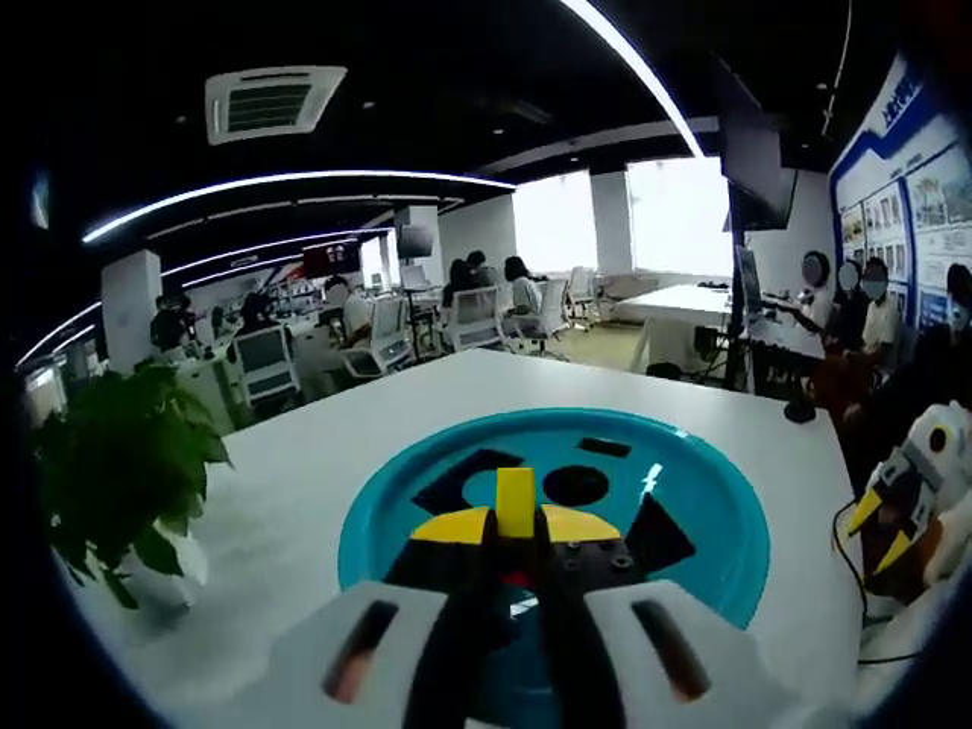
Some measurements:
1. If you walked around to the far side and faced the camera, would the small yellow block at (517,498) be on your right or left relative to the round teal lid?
Right.
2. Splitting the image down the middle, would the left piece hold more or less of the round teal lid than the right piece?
Less.
